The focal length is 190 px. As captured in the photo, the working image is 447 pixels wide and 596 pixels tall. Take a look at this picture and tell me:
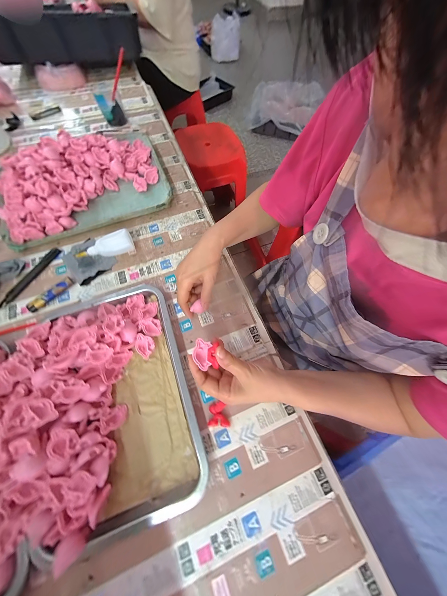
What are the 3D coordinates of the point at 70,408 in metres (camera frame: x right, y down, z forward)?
(-0.203, 0.146, 0.250)

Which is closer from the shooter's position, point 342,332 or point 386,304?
point 386,304

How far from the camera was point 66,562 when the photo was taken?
0.664 feet

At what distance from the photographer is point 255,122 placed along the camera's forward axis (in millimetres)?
1508

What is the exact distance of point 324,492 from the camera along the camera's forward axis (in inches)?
9.66

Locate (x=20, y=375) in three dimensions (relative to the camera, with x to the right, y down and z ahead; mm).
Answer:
(-272, 104, 253)

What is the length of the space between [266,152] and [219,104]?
2.261 feet

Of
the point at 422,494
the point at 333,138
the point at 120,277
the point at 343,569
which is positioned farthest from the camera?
the point at 422,494

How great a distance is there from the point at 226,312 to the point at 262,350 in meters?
0.089

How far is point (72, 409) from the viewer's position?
0.250 meters

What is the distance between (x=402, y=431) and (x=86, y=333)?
0.456 m

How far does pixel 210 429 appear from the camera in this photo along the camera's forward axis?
27.2 cm

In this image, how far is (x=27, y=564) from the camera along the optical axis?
208mm

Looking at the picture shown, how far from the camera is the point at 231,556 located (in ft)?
0.730

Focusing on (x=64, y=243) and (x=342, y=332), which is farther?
(x=64, y=243)

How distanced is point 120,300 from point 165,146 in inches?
17.10

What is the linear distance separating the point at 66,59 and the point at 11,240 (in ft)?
2.086

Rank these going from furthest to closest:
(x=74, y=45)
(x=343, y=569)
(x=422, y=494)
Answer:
(x=74, y=45) → (x=422, y=494) → (x=343, y=569)

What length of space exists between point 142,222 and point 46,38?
629 mm

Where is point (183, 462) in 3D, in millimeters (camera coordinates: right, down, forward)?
(-55, 226, 259)

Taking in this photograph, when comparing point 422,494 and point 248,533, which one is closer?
point 248,533

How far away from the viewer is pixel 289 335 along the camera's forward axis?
422 millimetres

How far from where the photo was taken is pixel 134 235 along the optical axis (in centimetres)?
39.9
